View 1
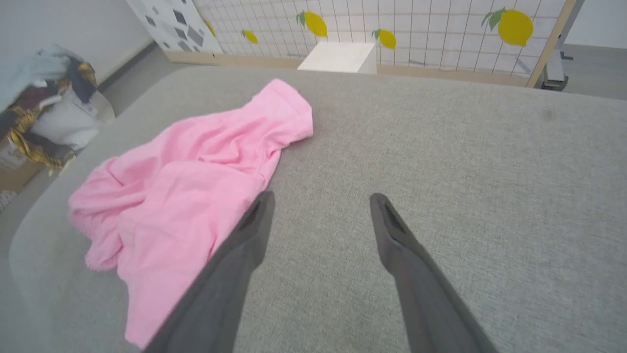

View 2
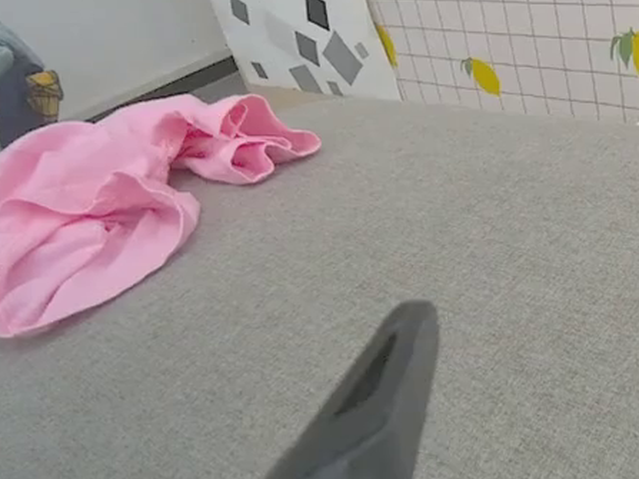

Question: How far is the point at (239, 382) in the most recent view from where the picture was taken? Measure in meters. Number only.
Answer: 0.324

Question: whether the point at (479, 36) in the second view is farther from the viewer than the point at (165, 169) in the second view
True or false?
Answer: true

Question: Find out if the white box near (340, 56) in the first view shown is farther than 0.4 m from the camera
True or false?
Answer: true

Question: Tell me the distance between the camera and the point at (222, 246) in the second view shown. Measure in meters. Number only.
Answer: 0.437

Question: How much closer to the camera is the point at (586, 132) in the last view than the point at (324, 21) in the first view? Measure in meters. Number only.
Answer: 0.367

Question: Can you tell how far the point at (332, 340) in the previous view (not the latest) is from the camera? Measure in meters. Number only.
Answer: 0.174

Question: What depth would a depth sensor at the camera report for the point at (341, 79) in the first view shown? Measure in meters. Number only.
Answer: 0.361

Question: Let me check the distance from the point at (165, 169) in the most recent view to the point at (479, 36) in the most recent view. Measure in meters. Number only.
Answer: 0.741

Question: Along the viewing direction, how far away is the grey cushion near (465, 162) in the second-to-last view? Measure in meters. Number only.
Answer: 0.227

